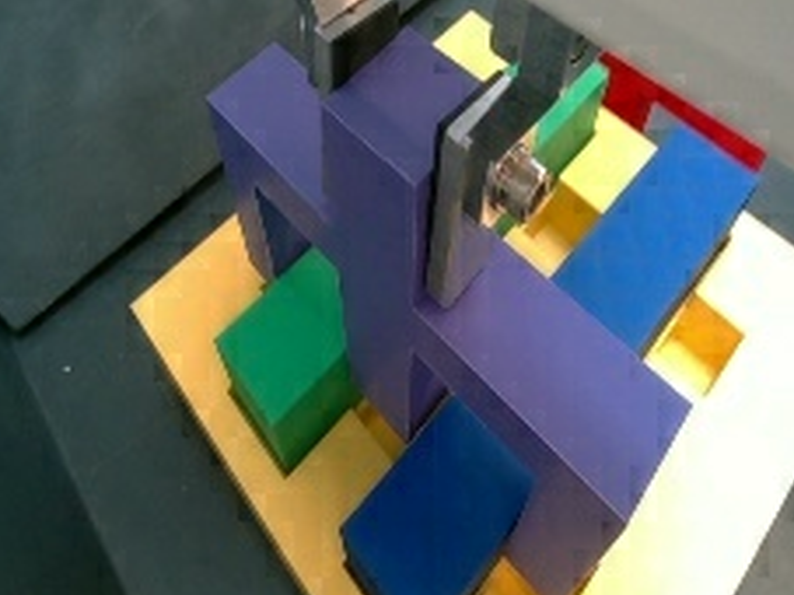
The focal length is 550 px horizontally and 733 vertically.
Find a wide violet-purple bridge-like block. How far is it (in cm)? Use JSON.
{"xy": [348, 173], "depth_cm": 13.5}
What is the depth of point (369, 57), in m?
0.136
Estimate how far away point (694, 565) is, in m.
0.189
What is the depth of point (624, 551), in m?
0.192
